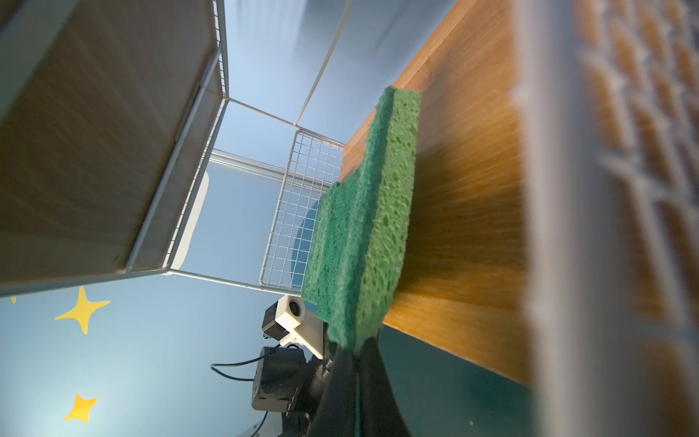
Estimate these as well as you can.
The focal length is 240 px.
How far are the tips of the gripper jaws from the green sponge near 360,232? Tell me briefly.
The gap between the jaw tips and the green sponge near 360,232 is about 4.1 centimetres.
